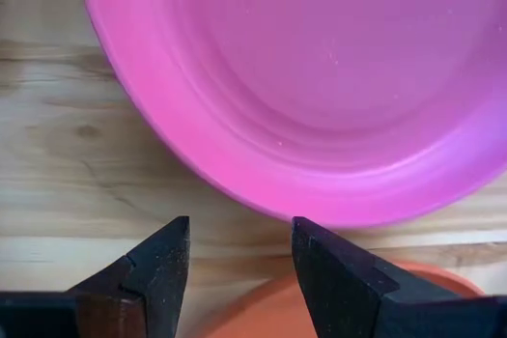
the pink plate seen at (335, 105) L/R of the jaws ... right
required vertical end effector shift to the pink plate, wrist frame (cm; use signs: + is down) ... -3.8
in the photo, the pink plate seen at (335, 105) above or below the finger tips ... above
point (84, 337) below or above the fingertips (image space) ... below
